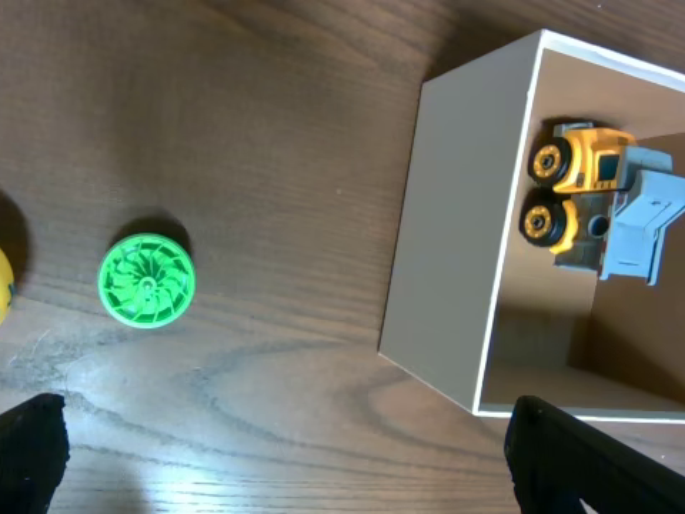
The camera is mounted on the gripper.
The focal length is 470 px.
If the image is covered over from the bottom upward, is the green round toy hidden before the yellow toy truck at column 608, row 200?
yes
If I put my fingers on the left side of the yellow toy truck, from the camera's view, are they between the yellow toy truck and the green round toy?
yes
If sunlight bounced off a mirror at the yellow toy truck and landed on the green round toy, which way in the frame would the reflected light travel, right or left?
left
